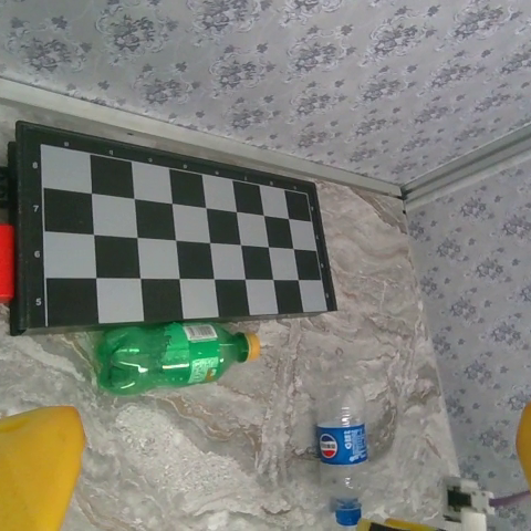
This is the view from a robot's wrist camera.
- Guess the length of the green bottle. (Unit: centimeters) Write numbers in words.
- Sixteen centimetres
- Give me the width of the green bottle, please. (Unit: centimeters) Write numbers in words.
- Six centimetres
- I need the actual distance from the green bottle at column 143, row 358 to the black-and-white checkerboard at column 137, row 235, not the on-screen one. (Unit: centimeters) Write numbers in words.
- Twelve centimetres
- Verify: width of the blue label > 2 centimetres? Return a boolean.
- True
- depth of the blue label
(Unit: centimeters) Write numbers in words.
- Fifty centimetres
